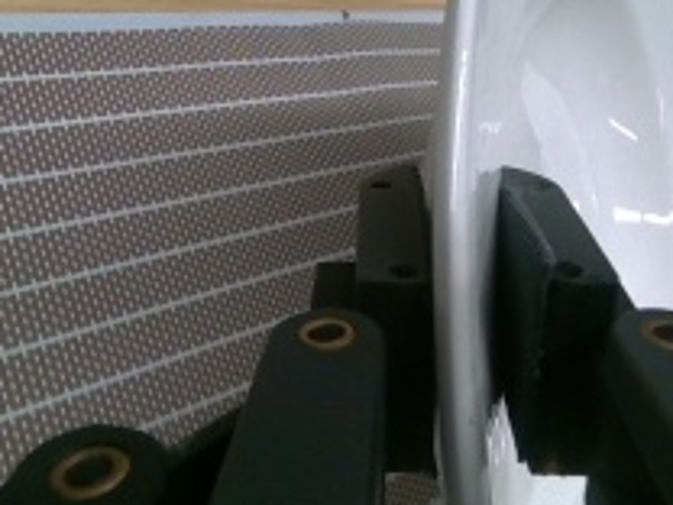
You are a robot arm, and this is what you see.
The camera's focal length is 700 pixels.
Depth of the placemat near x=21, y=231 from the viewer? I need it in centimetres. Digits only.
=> 16.7
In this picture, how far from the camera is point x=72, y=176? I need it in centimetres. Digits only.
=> 17.8
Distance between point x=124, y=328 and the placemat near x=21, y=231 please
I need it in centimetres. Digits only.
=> 3.3
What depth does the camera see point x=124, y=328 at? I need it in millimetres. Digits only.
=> 174
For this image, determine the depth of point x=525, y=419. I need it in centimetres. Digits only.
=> 8.3
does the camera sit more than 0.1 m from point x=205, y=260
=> yep
